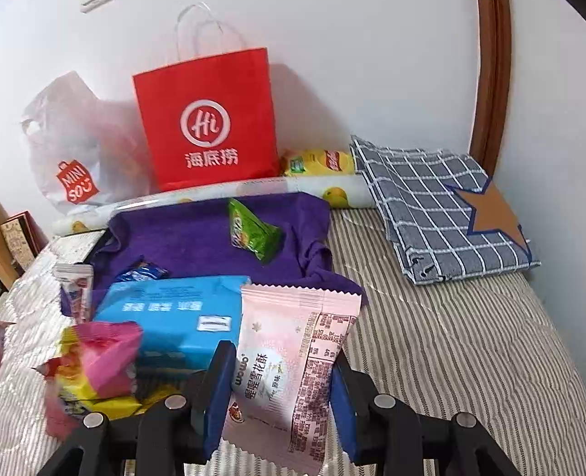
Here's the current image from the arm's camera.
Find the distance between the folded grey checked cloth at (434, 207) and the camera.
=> 40.2 cm
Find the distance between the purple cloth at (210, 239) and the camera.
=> 40.5 cm
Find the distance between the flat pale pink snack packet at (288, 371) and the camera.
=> 9.9 cm
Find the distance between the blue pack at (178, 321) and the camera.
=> 20.9 cm
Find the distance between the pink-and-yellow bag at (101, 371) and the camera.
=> 14.1 cm
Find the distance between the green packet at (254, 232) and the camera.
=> 35.4 cm
